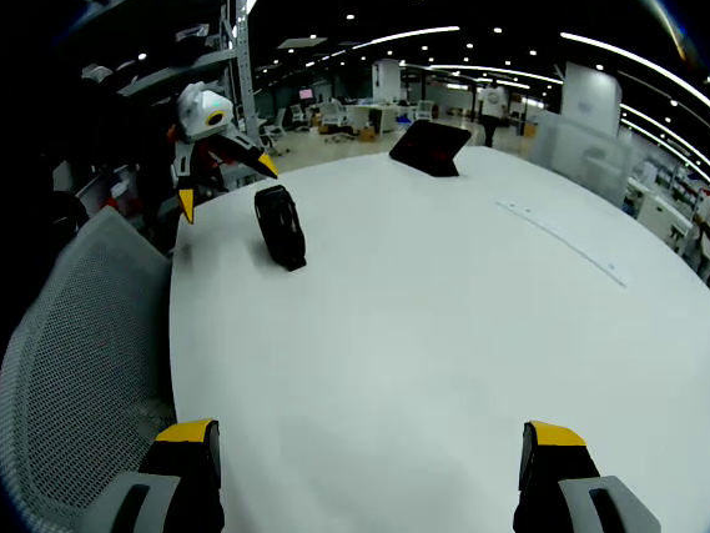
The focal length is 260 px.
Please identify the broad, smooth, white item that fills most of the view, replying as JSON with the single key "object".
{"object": "table"}

I'm trying to tell which is farther from the camera, the surface at (590, 368) or the surface at (241, 267).
The surface at (241, 267).

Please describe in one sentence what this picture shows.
A wide-angle view shows a white table bearing a few items, including two black objects, with yellow-tipped robotic grippers around it and a brightly lit open-plan office in the background.

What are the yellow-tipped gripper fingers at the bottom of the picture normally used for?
They are normally used for grasping and holding objects.

